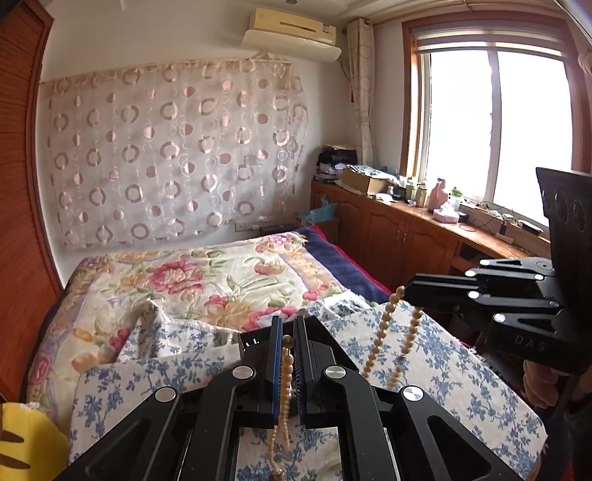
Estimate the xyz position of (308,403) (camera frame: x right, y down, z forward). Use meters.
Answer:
(0.004, 0.049, 0.064)

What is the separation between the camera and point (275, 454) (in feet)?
0.69

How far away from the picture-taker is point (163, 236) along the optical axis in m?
1.88

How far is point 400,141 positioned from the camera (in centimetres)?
185.6

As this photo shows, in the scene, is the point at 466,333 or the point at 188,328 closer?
the point at 188,328

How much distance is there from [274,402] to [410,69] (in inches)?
90.97

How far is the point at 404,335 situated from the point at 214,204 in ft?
6.22

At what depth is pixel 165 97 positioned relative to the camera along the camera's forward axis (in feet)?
4.92

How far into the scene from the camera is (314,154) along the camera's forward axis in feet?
7.46

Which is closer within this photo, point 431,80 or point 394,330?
point 394,330

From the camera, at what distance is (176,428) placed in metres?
0.05

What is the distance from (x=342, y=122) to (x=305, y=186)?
2.502 ft

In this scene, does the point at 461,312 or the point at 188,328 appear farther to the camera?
the point at 188,328

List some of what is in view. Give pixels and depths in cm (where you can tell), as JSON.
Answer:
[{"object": "pearl necklace", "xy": [285, 375]}, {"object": "blue-flowered cloth", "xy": [443, 363], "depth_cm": 34.6}]

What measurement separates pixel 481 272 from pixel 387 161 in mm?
2117

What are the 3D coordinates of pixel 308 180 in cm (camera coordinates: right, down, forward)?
(11.7, -57.4, 233.9)

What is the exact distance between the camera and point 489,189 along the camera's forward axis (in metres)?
1.31

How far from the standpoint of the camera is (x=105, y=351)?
57.0 cm
